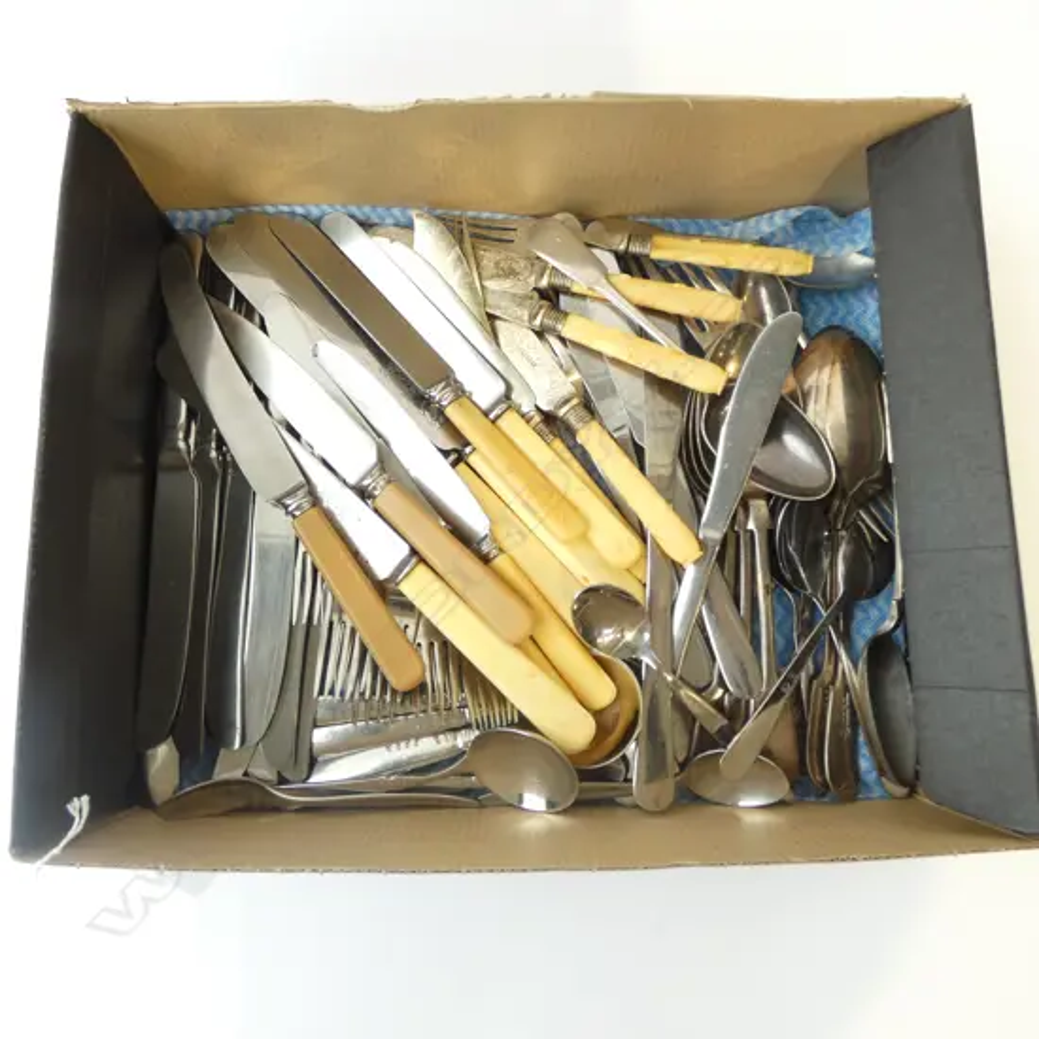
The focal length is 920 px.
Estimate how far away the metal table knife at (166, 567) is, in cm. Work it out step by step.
Edges: (181, 398), (153, 750)
True size across the line of sight: about 16.4 cm
Apparent size = sqrt((181 - 153)^2 + (750 - 398)^2) = 353 px
Distance from the camera = focal length * true size / apparent size = 920 * 16.4 / 353 = 42.7 cm
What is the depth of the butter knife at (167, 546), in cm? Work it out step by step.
Edges: (179, 396), (153, 750)
True size across the line of sight: about 16.5 cm
Apparent size = sqrt((179 - 153)^2 + (750 - 396)^2) = 355 px
Distance from the camera = focal length * true size / apparent size = 920 * 16.5 / 355 = 42.8 cm
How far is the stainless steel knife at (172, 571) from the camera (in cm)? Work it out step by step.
Edges: (184, 400), (158, 746)
True size across the line of sight: about 16.1 cm
Apparent size = sqrt((184 - 158)^2 + (746 - 400)^2) = 347 px
Distance from the camera = focal length * true size / apparent size = 920 * 16.1 / 347 = 42.7 cm
